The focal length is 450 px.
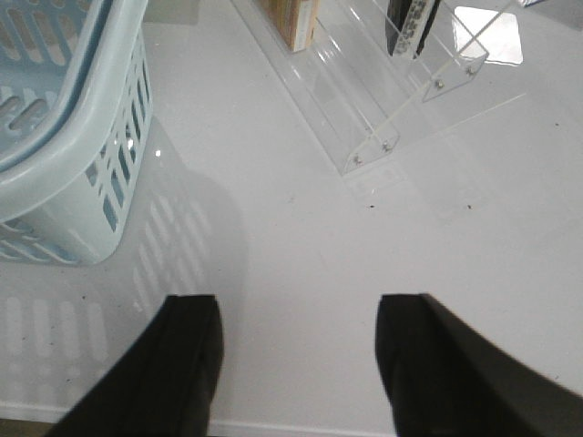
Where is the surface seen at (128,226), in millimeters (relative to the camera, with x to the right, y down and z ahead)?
(-130, 15, 365)

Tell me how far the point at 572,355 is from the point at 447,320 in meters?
0.33

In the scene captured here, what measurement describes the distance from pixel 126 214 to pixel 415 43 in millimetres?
258

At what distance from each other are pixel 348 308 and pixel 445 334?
0.27 metres

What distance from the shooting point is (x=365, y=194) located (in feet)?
1.30

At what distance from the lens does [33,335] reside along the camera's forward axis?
327mm

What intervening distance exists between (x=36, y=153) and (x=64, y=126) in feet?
0.05

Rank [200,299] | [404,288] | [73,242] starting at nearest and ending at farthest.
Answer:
[200,299] < [73,242] < [404,288]

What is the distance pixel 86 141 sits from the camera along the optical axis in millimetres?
191

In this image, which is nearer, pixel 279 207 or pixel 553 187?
pixel 279 207

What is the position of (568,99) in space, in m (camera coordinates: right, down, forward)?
(0.287, -0.111, 0.463)

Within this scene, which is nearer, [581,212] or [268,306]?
[268,306]

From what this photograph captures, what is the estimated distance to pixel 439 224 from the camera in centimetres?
38.9

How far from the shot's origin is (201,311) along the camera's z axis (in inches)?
4.12

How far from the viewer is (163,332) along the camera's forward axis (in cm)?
9.7

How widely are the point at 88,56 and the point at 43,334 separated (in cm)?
22.1

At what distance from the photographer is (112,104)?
8.05 inches

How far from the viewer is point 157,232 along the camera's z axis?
0.37 m

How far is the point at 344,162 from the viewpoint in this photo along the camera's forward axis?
408mm

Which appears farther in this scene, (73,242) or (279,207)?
(279,207)

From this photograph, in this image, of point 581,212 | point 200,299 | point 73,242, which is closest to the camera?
point 200,299

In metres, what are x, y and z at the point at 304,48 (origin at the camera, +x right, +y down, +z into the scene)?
(0.016, -0.161, 0.455)

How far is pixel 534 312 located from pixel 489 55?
0.27m
